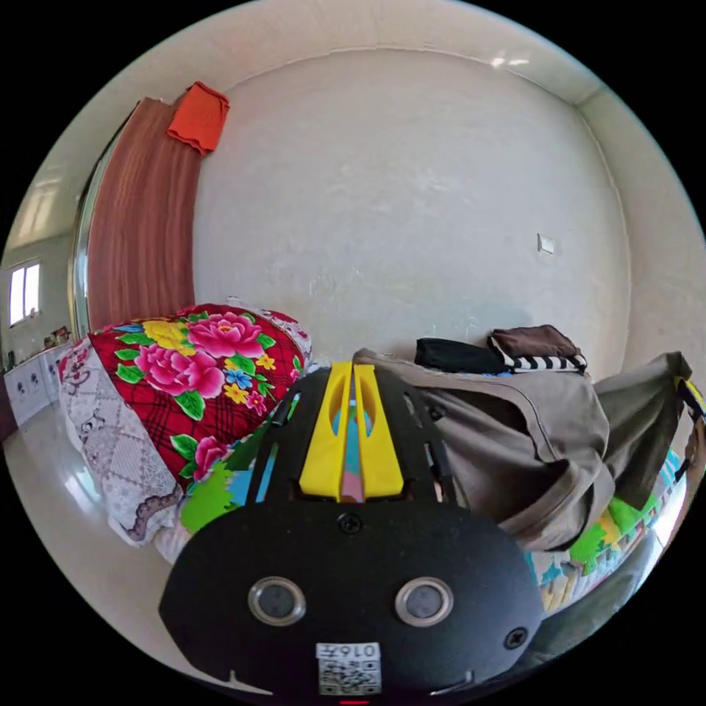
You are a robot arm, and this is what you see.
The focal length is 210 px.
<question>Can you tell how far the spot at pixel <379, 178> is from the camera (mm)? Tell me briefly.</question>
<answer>The depth is 727 mm.</answer>
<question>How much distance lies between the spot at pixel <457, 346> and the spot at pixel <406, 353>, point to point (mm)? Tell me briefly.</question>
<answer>251 mm</answer>
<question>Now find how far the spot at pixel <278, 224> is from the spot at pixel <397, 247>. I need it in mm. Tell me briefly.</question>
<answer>Somewhere around 579 mm.</answer>
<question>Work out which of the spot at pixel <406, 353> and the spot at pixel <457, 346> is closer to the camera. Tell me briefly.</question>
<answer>The spot at pixel <457, 346> is closer to the camera.</answer>
